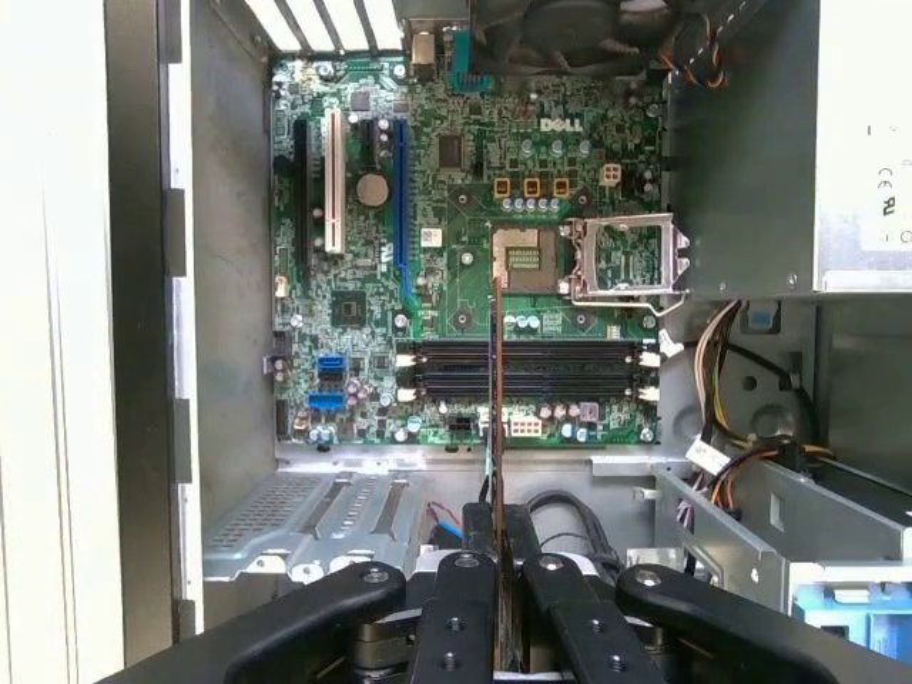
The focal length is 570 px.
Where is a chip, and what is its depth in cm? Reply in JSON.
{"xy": [349, 302], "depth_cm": 35.5}
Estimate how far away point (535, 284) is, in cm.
35.2
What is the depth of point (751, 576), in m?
0.244
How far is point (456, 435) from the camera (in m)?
0.361
